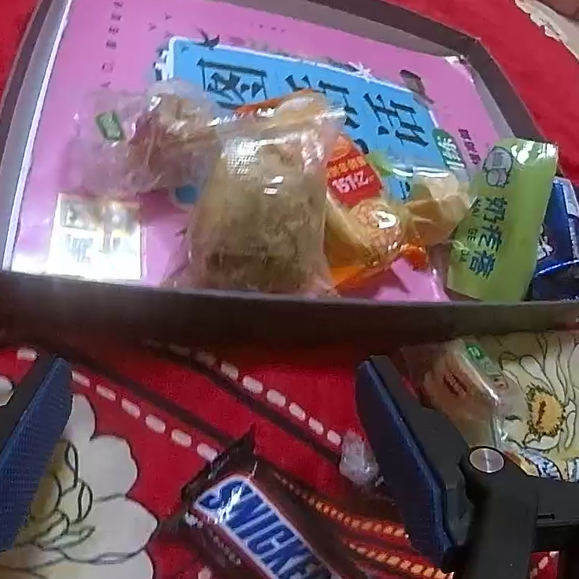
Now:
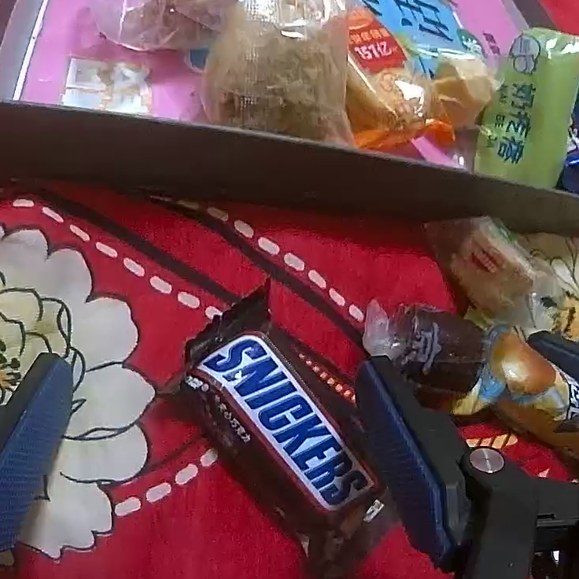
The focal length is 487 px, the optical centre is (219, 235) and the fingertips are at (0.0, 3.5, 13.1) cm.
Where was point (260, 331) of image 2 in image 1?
[246, 471]
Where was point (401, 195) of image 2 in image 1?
[377, 325]
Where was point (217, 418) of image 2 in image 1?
[211, 547]
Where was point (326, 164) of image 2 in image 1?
[305, 312]
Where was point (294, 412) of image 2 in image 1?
[278, 538]
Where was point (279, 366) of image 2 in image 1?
[264, 501]
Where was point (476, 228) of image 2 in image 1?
[448, 352]
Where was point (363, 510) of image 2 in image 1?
out of view
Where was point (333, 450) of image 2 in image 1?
[313, 565]
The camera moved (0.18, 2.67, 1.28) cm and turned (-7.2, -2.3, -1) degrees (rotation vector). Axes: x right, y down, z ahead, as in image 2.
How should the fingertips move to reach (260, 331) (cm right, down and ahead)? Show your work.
Same point in image 1: (246, 471)
Lens distortion: too large to triangulate
Depth ≈ 12.0 cm
Right of the camera = (x - centre x) · depth / focal length = (260 - 219) · 12.0 / 487 = 1.0 cm
Down from the camera = (y - centre y) · depth / focal length = (331 - 235) · 12.0 / 487 = 2.4 cm
Offset = (right, down, depth) - fingertips = (1.0, 2.4, 12.0) - (0.0, 3.5, 13.1) = (1.0, -1.1, -1.1) cm
Between the fingers? maybe
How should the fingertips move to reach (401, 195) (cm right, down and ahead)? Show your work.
Same point in image 1: (377, 325)
Lens distortion: too large to triangulate
Depth ≈ 15.4 cm
Right of the camera ≈ 6.1 cm
Down from the camera ≈ -1.3 cm
Offset = (right, down, depth) - fingertips = (6.1, -1.3, 15.4) - (0.0, 3.5, 13.1) = (6.1, -4.8, 2.3) cm
Between the fingers? no
